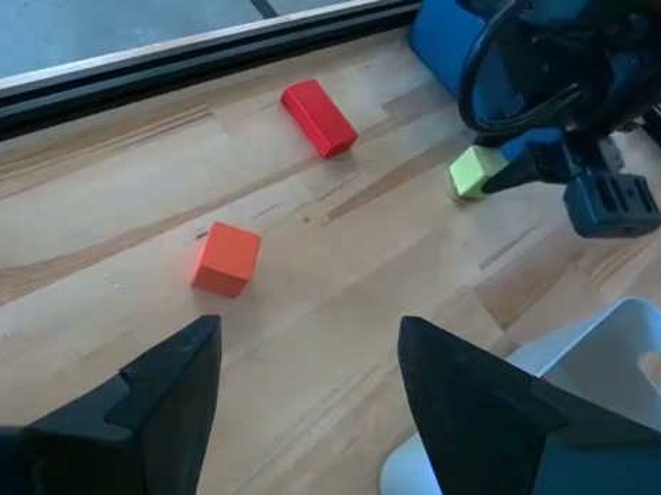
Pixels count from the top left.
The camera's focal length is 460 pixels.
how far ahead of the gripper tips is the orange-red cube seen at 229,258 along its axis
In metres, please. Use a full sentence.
For the fingertips to be even with the orange-red cube seen at 229,258, the arm must advance 0.144 metres.
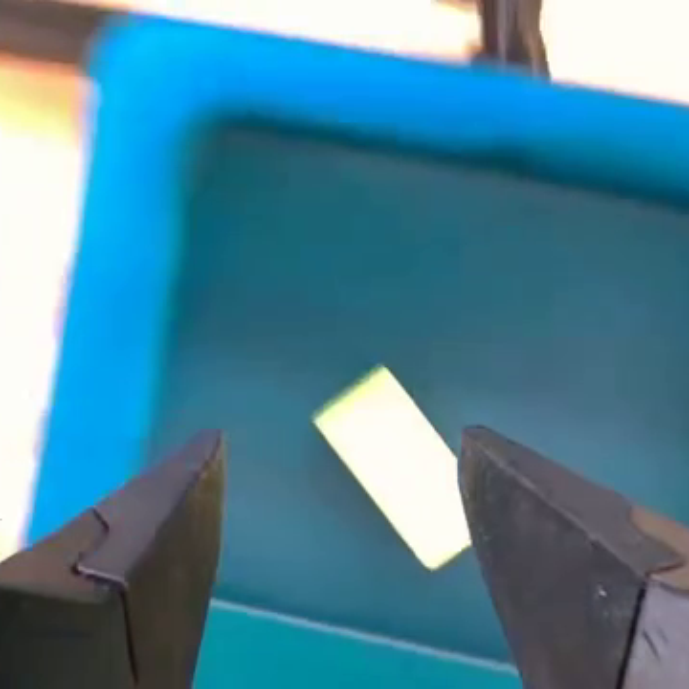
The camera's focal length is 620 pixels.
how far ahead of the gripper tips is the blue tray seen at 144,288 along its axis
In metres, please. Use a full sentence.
For the fingertips to be even with the blue tray seen at 144,288, the arm must advance 0.104 metres.
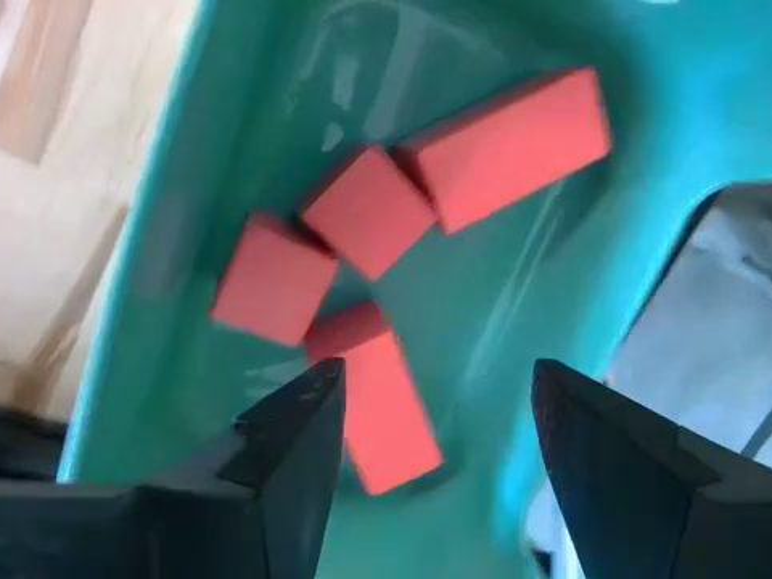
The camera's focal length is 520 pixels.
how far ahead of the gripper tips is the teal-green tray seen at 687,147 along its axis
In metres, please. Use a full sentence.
For the fingertips to be even with the teal-green tray seen at 687,147, the arm must advance 0.072 metres.
